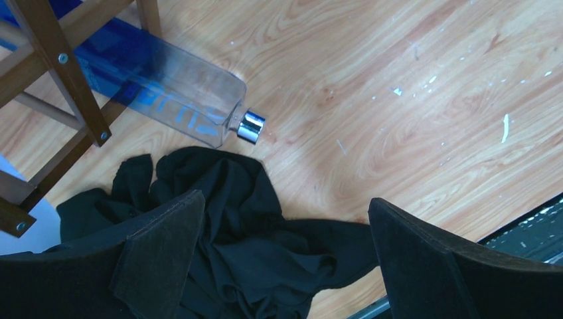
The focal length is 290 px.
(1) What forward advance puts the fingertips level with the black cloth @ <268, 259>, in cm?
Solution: 4 cm.
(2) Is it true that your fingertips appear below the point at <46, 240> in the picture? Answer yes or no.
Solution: No.
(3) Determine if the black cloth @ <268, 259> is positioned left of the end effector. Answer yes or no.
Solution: yes
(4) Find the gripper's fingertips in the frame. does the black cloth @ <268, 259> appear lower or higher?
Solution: Lower.
